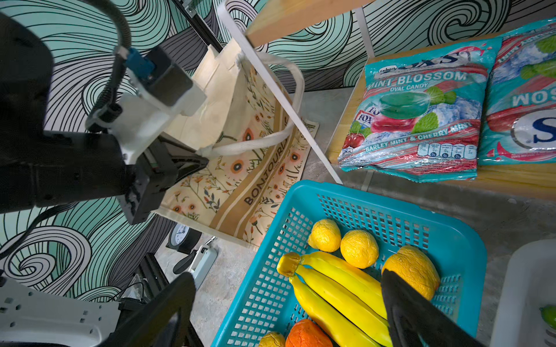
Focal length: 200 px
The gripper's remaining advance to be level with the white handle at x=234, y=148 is 20.0 cm.
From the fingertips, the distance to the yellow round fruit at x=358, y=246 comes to 24.0 cm.
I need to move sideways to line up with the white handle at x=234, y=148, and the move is 6.9 cm to the left.
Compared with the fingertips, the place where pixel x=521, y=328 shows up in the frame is lower.
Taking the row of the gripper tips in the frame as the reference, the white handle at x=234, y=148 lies above it.
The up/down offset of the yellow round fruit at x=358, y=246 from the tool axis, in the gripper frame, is 14.4 cm down.
